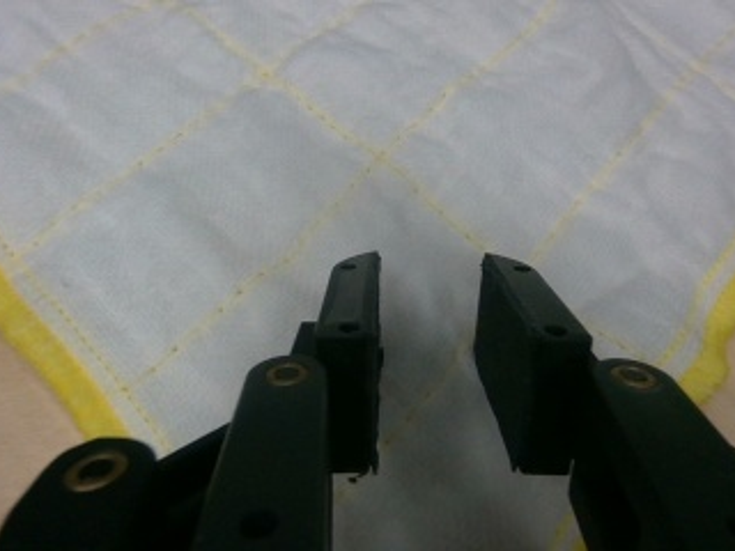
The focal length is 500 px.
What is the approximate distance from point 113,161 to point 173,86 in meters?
0.029

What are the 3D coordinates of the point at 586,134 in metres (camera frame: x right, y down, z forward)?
(0.062, -0.040, 0.138)

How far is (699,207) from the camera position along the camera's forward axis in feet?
0.421

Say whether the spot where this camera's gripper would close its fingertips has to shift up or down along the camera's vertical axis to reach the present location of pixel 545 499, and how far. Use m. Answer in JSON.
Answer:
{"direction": "down", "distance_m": 0.039}

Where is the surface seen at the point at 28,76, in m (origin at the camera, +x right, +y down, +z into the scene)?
(-0.098, -0.058, 0.147)

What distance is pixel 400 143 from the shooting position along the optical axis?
13.7cm

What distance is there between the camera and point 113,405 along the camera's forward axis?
0.108 metres

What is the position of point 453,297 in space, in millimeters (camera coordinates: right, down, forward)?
(21, 5, 120)

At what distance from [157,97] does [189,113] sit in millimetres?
12

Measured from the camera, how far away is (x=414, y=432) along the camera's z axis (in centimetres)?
10.7

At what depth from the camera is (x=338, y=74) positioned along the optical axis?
146 millimetres

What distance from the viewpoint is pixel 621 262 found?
0.121 metres

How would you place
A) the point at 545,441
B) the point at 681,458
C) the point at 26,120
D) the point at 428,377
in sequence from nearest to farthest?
the point at 681,458
the point at 545,441
the point at 428,377
the point at 26,120

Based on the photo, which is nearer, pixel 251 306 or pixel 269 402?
pixel 269 402

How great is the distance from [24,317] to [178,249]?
0.037 m

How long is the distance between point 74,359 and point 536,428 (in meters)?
0.099

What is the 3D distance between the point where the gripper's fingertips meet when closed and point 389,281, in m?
0.012

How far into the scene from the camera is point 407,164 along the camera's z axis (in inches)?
5.29

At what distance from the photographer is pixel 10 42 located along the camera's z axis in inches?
5.94

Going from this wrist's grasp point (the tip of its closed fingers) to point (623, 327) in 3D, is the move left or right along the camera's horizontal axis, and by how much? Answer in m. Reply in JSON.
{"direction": "right", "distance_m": 0.048}

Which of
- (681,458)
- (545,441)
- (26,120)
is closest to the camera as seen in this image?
(681,458)

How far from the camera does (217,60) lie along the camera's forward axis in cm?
14.9

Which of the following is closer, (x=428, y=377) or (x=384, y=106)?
(x=428, y=377)

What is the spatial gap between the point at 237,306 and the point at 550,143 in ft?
0.308

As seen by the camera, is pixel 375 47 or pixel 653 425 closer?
pixel 653 425

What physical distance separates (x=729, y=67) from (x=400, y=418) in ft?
0.484

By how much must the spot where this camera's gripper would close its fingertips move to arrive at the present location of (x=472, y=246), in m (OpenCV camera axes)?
(0.014, -0.014, 0.013)
